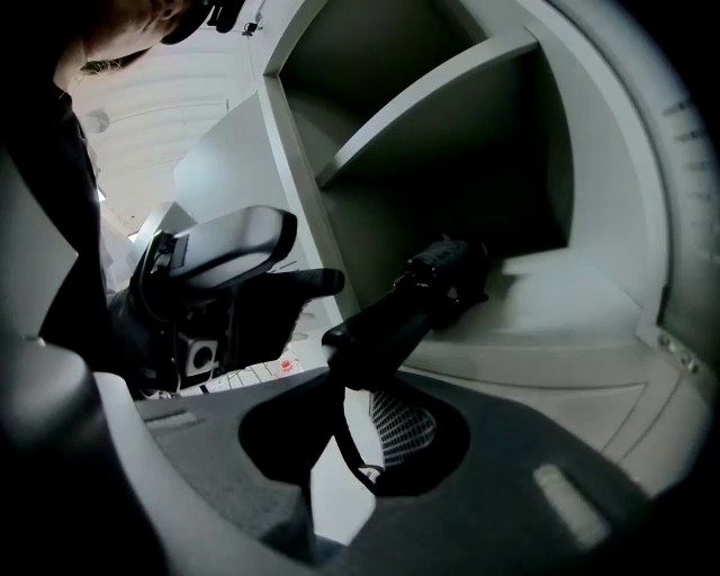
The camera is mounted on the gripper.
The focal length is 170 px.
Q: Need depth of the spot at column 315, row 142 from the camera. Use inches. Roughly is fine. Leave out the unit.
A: 9
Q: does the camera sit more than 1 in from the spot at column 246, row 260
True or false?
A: true
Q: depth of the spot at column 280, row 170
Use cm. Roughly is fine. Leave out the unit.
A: 18
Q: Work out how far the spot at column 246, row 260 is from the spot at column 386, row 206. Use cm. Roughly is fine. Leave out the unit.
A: 29
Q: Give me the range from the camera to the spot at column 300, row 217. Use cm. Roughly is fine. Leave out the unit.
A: 19
